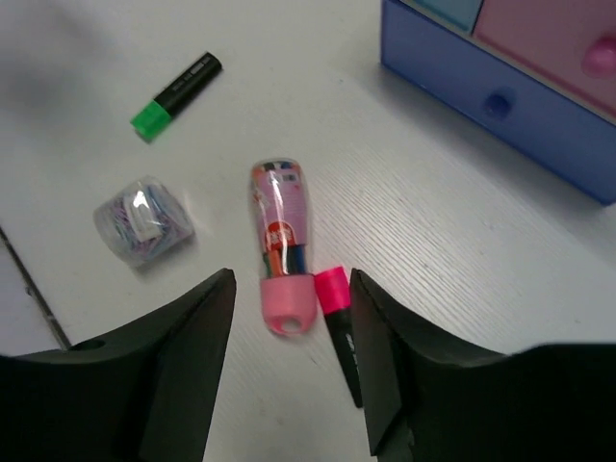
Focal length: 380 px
In this image, the green cap located at column 152, row 119 sits on the gripper's left.
Measured sideways from the fingers, the position of the light blue drawer located at column 460, row 13 is 105 millimetres right.
Distance from the fingertips to the violet-blue drawer located at column 570, row 140: 240 millimetres.
Moving straight along its axis, the tool tip reaches the level of the light blue drawer located at column 460, row 13 after 187 millimetres.
To line the gripper up with the pink drawer located at column 563, row 38, it needs to move 152 millimetres right.
